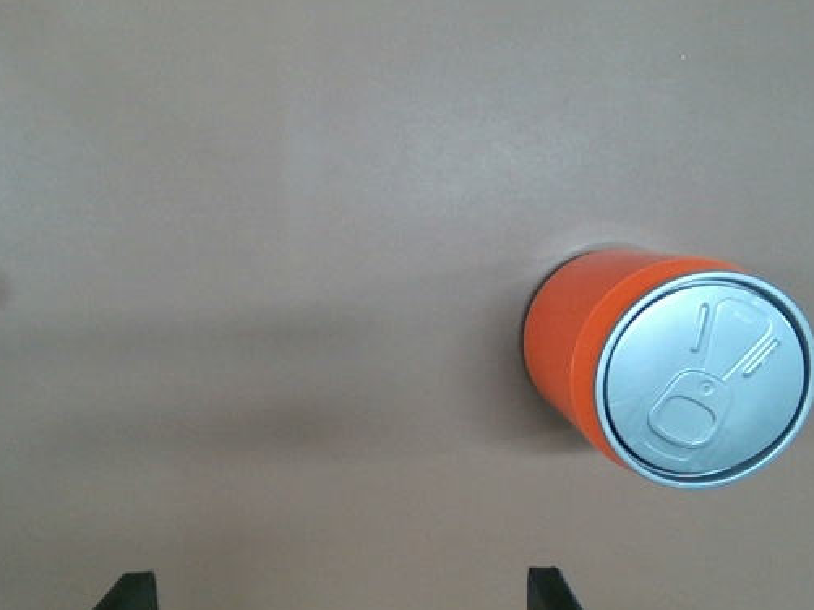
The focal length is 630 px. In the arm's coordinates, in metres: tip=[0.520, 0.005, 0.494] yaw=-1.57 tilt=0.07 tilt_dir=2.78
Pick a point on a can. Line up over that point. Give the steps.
Can: pixel (678, 359)
Where the gripper would land: (381, 321)
Offset right in the picture ~ 0.222 m
Offset up in the picture ~ -0.003 m
Picture right, in the arm's axes = (cos(yaw), sin(yaw)) = (cos(-1.57), sin(-1.57)) = (0.001, -1.000)
Picture up, in the arm's axes = (-sin(yaw), cos(yaw)) = (1.000, 0.001)
Move = offset right * picture right + offset up * picture up = 0.222 * (0.001, -1.000) + (-0.003) * (1.000, 0.001) = (-0.003, -0.222) m
Goal = tip + move = (0.520, 0.005) + (-0.003, -0.222) = (0.517, -0.217) m
Distance to move = sqrt((-0.003)**2 + (-0.222)**2) = 0.222 m
Lined up before the move (within 0.02 m)? 0.222 >= 0.02, so no
